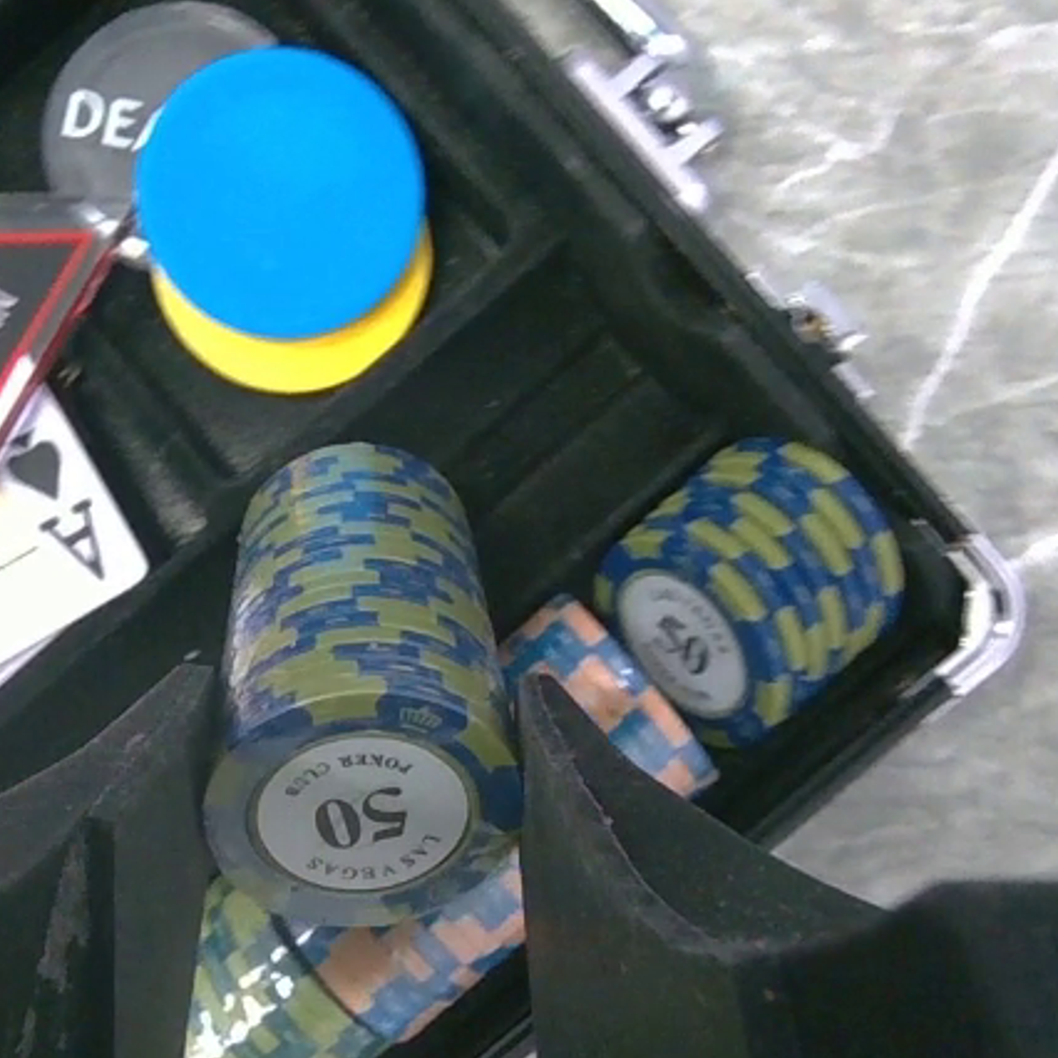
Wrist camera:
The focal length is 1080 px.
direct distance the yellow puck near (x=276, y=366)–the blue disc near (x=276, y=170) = 3.4 cm
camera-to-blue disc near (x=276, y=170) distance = 18.7 cm
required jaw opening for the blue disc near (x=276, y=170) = 5.0 cm
